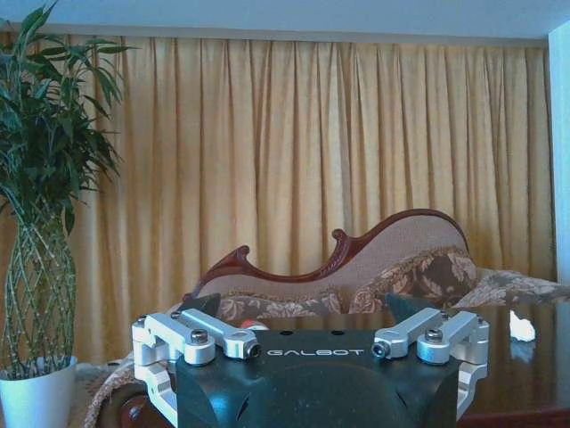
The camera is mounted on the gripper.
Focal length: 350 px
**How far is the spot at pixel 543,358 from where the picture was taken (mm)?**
The depth is 577 mm.

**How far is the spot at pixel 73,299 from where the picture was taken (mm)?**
The depth is 1853 mm.

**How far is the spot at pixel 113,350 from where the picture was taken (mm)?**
The depth is 2434 mm.

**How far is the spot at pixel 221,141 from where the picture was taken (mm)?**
The depth is 2541 mm.

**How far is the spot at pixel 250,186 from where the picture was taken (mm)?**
The depth is 2533 mm.

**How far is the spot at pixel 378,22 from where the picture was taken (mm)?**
The depth is 2252 mm.

